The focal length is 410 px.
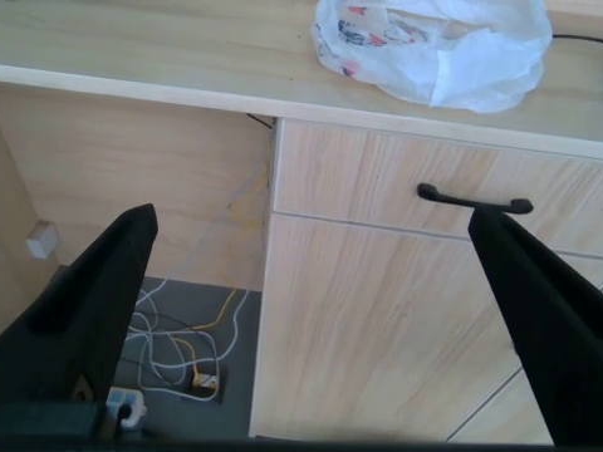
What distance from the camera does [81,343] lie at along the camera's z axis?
78 mm

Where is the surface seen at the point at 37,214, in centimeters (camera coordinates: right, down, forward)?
(-74.2, -3.4, 112.1)

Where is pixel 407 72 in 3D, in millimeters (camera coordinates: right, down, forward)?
(91, -133, 363)

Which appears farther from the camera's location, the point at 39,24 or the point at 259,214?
the point at 259,214

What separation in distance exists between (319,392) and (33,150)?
88.0cm

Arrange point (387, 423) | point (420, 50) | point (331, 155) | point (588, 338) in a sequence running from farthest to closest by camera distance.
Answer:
point (387, 423)
point (331, 155)
point (420, 50)
point (588, 338)

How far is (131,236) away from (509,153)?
40.8cm

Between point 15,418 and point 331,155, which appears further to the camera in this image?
point 331,155

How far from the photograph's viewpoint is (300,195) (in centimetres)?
46.3

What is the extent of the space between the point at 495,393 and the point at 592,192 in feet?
1.480

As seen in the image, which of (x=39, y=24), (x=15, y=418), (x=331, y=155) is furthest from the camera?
(x=39, y=24)

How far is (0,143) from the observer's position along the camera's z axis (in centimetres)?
95.7

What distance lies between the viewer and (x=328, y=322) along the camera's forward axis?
624mm

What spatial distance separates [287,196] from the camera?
463mm

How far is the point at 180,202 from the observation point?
1.074 metres

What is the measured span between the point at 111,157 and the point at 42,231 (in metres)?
0.347

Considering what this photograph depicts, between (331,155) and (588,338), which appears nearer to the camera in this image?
(588,338)

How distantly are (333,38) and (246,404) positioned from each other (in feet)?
3.045

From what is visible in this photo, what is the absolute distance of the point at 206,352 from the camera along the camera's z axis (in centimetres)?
113.2

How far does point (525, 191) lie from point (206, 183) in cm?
75.1

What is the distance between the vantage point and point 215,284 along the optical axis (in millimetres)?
1289

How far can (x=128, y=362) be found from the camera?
1088 millimetres

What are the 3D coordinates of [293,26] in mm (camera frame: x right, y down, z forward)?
(-12, -263, 547)
